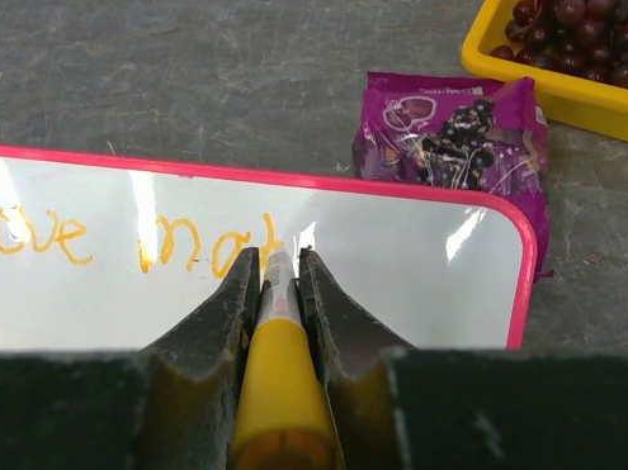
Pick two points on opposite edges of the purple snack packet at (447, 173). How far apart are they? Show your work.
True size ≈ 12.5 cm
Endpoints: (355, 170), (541, 178)
Apparent size = √((541 − 355)² + (178 − 170)²) = 186 px
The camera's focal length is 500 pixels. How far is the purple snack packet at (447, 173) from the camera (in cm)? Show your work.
Depth = focal length × true size / apparent size = 500 × 12.5 / 186 = 33.6 cm
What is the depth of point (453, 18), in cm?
47.5
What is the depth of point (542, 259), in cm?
31.2
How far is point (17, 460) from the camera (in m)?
0.03
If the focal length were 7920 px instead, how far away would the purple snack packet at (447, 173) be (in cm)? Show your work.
Depth = focal length × true size / apparent size = 7920 × 12.5 / 186 = 532.3 cm
